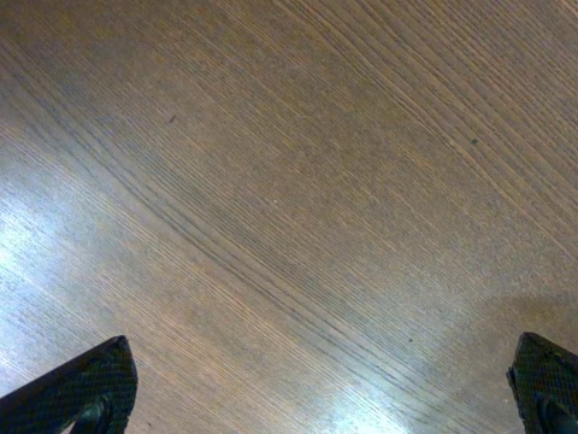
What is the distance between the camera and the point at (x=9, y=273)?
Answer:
31.6 cm
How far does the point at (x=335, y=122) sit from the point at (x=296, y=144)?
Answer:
2.9 cm
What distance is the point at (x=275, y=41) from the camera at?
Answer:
24.7 cm
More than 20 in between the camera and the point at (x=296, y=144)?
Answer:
No
